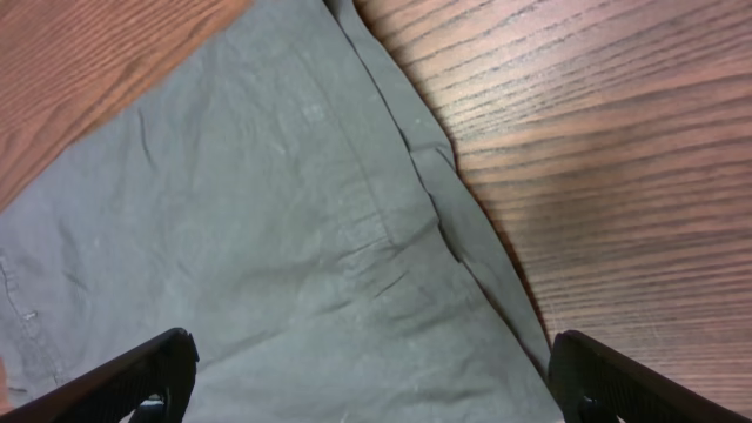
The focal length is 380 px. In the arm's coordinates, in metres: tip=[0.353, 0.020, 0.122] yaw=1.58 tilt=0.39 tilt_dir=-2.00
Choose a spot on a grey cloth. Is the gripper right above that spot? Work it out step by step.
Grey cloth: at (260, 217)
Going straight down, the gripper lands at: (457, 213)
Error right in the picture ≈ -0.136 m
Error up in the picture ≈ -0.018 m
Picture right, in the arm's axes = (cos(yaw), sin(yaw)) = (cos(1.58), sin(1.58)) = (-0.009, 1.000)
Picture up, in the arm's axes = (-sin(yaw), cos(yaw)) = (-1.000, -0.009)
Move = error right * picture right + error up * picture up = -0.136 * (-0.009, 1.000) + (-0.018) * (-1.000, -0.009) = (0.019, -0.136) m
New position = tip + move = (0.353, 0.020) + (0.019, -0.136) = (0.372, -0.116) m
Length of the move = sqrt(0.019^2 + (-0.136)^2) = 0.137 m
Lined up (within 0.02 m)? 0.137 >= 0.02, so no
